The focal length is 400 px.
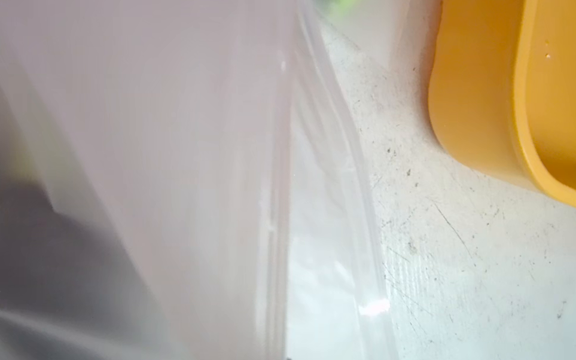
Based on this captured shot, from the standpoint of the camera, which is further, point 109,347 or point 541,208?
point 541,208

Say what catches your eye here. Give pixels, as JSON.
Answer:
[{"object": "clear zip-top bag", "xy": [106, 118]}]

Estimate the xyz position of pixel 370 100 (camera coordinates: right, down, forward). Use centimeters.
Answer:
(4.6, -4.2, 22.3)

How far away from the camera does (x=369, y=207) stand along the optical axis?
22.9 centimetres

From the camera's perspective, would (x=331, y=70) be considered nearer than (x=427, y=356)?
Yes

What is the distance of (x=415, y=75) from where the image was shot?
0.775ft

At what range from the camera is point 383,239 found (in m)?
0.237

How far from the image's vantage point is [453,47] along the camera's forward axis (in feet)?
0.739

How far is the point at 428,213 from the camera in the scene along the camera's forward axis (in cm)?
25.3

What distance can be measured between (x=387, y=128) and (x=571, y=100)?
180 millimetres

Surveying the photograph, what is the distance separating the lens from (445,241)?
26.2 centimetres

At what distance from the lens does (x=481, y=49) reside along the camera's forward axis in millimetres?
207

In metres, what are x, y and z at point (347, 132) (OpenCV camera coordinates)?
(0.032, -0.024, 0.216)

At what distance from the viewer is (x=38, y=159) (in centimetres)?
14.7

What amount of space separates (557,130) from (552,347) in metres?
0.161

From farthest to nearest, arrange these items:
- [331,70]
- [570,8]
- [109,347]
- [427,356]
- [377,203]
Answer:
1. [570,8]
2. [427,356]
3. [377,203]
4. [331,70]
5. [109,347]

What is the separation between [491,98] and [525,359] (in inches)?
8.35
